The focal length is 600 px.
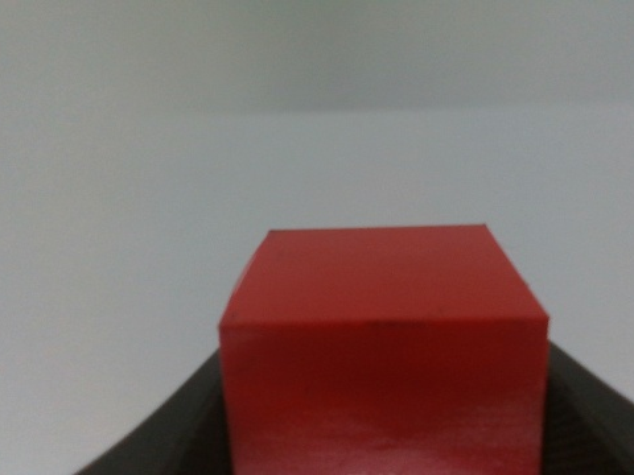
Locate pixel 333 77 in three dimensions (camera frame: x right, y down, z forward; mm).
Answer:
(6, -54, 203)

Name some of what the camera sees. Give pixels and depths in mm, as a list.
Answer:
- red cube [383, 350]: 93 mm

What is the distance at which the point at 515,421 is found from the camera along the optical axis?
0.093 m

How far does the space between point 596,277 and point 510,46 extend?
87 millimetres

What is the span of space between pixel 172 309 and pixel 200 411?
0.444 ft

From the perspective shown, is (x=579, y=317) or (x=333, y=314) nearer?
(x=333, y=314)

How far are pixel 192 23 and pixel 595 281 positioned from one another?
16.6cm

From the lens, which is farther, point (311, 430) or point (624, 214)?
point (624, 214)

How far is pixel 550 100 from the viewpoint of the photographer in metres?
0.197

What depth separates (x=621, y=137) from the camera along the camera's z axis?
0.648ft

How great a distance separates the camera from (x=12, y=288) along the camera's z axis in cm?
23.1

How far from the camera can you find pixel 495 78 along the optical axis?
0.197m

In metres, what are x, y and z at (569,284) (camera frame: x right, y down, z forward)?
(0.091, 0.017, 0.211)

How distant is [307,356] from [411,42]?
13.7 centimetres

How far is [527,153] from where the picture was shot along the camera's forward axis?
0.663 ft

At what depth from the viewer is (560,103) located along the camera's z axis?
197mm

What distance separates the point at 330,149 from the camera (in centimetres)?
20.9

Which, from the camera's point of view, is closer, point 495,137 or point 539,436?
point 539,436
